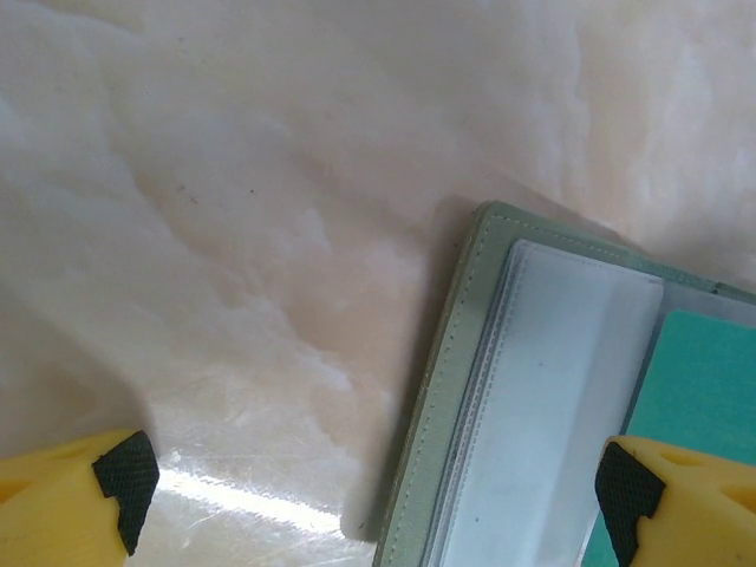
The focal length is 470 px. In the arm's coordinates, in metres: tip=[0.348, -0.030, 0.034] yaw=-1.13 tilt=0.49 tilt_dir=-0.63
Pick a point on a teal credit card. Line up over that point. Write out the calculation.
Teal credit card: at (697, 390)
Spot straight below the gripper: (335, 409)
Error right in the image ~ 0.116 m
Error up in the image ~ -0.009 m, ignoring height (the point only appears above the landing spot because of the viewpoint)
Image right, in the arm's axes = (cos(yaw), sin(yaw)) = (cos(-1.13), sin(-1.13)) = (0.427, -0.904)
Image up, in the arm's axes = (-sin(yaw), cos(yaw)) = (0.904, 0.427)
Move = error right * image right + error up * image up = 0.116 * (0.427, -0.904) + (-0.009) * (0.904, 0.427) = (0.041, -0.109) m
New position = tip + move = (0.348, -0.030) + (0.041, -0.109) = (0.389, -0.139) m
Length of the move = sqrt(0.041**2 + (-0.109)**2) = 0.116 m
Already lined up (within 0.02 m)? 0.116 >= 0.02, so no
